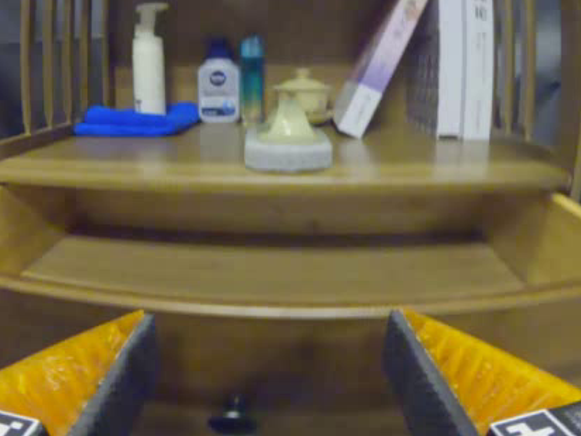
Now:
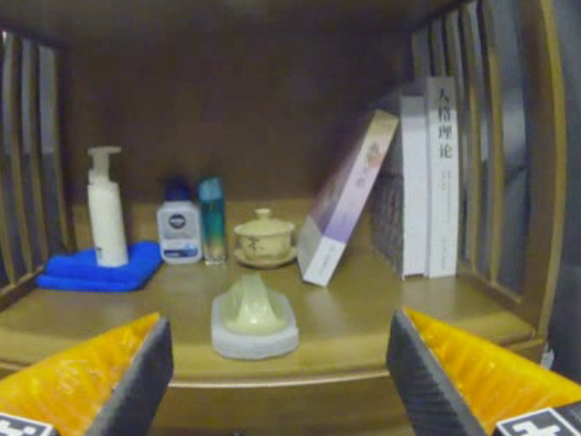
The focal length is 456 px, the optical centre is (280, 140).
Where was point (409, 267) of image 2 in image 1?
[443, 127]
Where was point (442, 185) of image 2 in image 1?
[476, 46]
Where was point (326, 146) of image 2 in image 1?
[367, 17]
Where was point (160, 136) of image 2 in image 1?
[206, 10]
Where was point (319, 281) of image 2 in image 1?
[353, 131]
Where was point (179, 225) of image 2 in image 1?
[219, 82]
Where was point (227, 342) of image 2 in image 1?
[260, 151]
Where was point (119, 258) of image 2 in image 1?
[157, 110]
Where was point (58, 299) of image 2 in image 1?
[93, 143]
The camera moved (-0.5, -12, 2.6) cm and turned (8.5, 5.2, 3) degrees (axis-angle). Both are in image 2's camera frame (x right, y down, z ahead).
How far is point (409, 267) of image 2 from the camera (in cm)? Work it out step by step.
Same point in image 1: (443, 127)
Lens distortion: too large to triangulate
Depth by eye: about 49.8 cm
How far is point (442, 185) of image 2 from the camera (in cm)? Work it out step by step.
Same point in image 1: (476, 46)
Lens distortion: too large to triangulate
Depth by eye: about 48.6 cm
